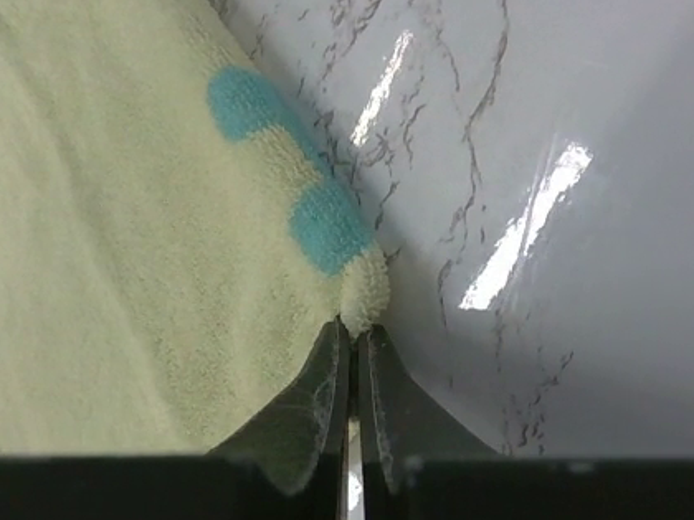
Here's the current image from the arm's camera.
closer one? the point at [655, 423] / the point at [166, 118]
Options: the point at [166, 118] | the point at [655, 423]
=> the point at [655, 423]
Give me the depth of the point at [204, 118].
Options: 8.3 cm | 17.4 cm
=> 17.4 cm
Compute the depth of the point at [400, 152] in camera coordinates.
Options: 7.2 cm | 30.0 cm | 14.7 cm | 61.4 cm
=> 14.7 cm
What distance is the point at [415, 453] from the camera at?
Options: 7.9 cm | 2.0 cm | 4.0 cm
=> 7.9 cm
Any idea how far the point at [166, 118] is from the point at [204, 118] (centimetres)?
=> 2.1 cm
